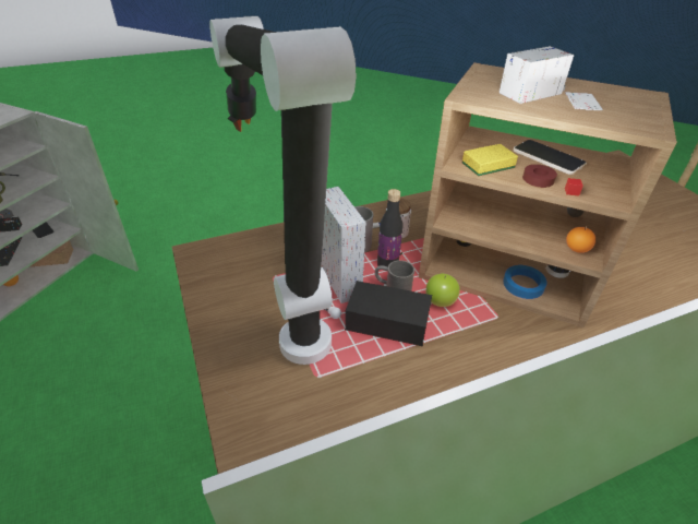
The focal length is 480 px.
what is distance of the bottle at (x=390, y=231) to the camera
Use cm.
121.0

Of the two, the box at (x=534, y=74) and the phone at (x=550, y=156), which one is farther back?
phone

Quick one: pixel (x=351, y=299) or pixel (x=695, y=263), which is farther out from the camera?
pixel (x=695, y=263)

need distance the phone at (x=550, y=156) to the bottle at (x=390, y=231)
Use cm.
41.2

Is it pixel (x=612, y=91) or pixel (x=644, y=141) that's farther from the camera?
pixel (x=612, y=91)

